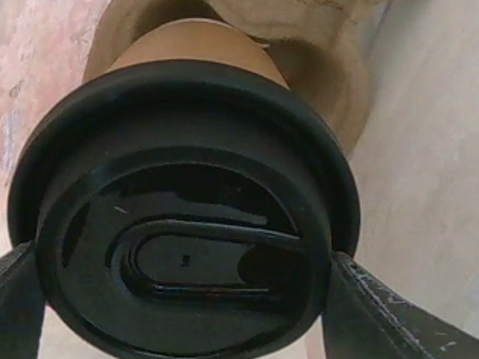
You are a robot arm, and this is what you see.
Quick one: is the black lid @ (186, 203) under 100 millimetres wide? yes
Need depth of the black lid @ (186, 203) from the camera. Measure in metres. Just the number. 0.131
